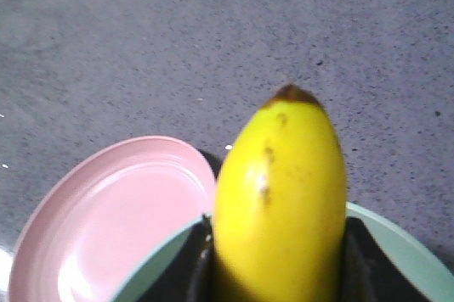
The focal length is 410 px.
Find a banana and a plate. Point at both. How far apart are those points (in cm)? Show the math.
Banana: at (279, 215), depth ~ 9.1 cm
Plate: at (128, 198), depth ~ 39.4 cm
Difference in the image plane ~ 13.4 cm
Depth difference = 39.4 - 9.1 = 30.3 cm
Distance = sqrt(difference in the image plane**2 + depth difference**2) = sqrt(13.4**2 + 30.3**2) = 33.1 cm
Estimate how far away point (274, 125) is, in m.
0.10
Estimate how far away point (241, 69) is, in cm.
46.0
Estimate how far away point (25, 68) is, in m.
0.64
